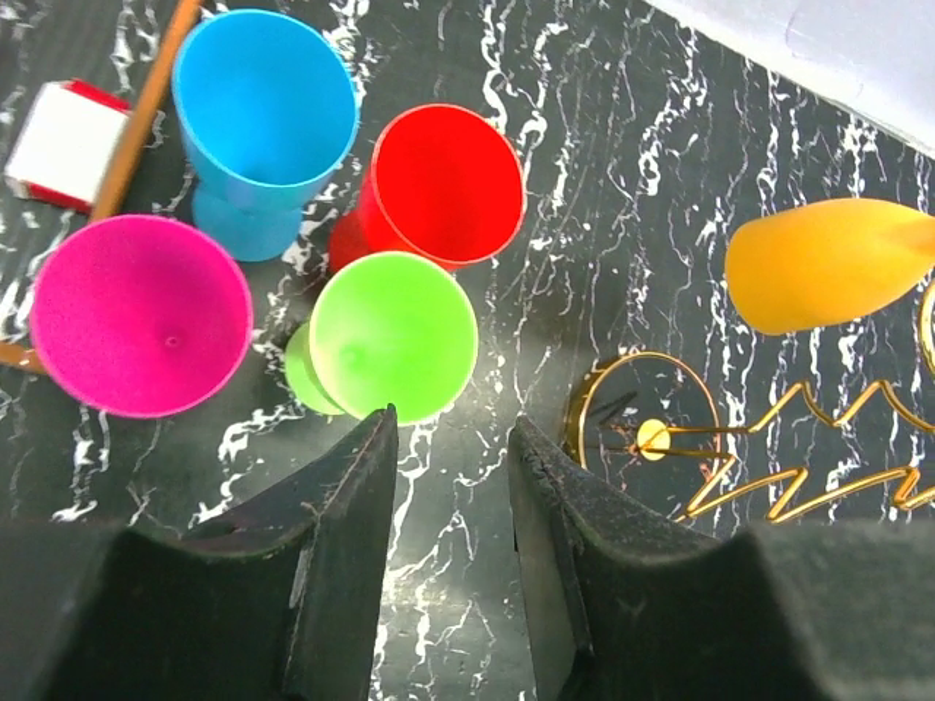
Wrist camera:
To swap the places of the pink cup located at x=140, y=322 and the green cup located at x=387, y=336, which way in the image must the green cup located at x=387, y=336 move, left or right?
Left.
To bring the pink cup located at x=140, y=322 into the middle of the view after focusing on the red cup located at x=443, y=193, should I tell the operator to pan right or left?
Left.
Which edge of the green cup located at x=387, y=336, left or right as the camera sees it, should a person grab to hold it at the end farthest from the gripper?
Left.
